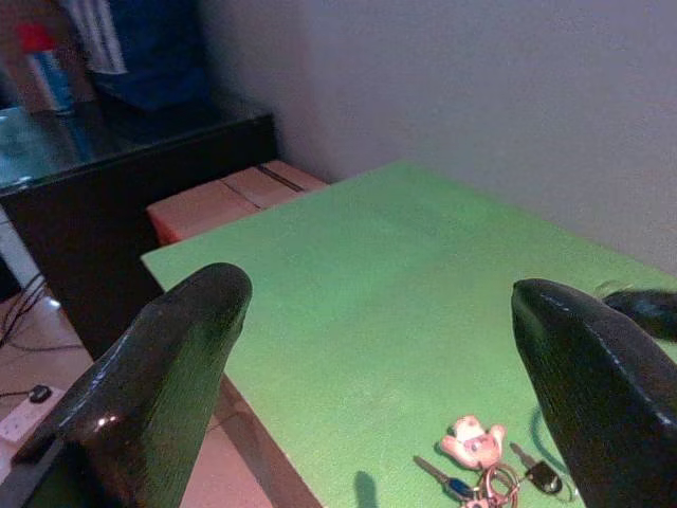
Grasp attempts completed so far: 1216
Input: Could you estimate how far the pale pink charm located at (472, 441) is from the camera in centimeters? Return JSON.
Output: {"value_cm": 30.4}
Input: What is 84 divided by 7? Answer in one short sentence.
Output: 84 divided by 7 is 12.
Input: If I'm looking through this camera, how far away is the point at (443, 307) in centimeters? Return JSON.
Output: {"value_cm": 43.9}
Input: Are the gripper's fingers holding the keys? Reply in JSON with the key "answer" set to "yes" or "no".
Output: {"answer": "no"}
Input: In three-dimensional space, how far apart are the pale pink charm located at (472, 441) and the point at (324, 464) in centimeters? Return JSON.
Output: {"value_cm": 10.7}
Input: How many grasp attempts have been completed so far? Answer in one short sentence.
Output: So far, 1216 grasp attempts have been completed.
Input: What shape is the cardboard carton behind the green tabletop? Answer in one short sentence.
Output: The carton is a rectangular box.
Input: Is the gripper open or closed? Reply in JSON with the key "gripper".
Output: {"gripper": "open"}
